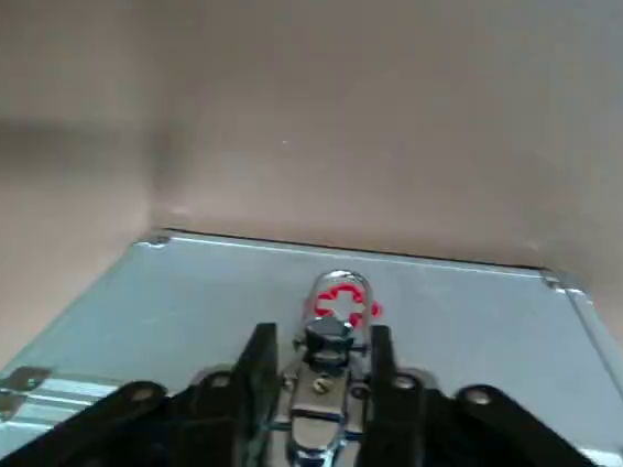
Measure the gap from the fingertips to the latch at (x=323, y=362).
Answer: 0.9 cm
